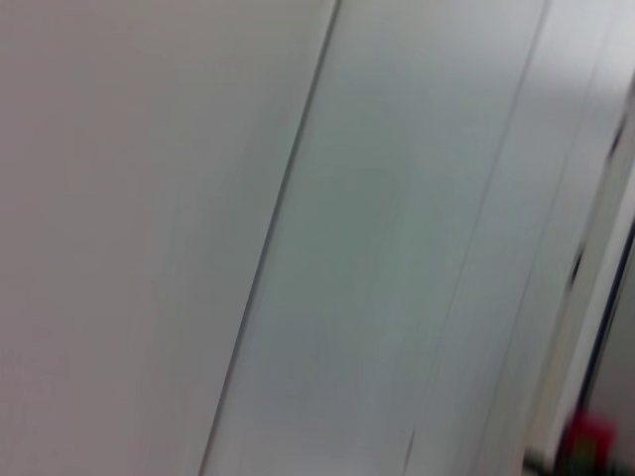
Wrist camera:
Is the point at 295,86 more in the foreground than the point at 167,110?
no

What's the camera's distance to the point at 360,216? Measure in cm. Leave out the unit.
44.9

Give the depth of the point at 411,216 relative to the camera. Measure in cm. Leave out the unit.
52.9

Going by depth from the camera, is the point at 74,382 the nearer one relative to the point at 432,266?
yes

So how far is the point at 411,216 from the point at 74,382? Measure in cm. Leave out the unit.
33.4

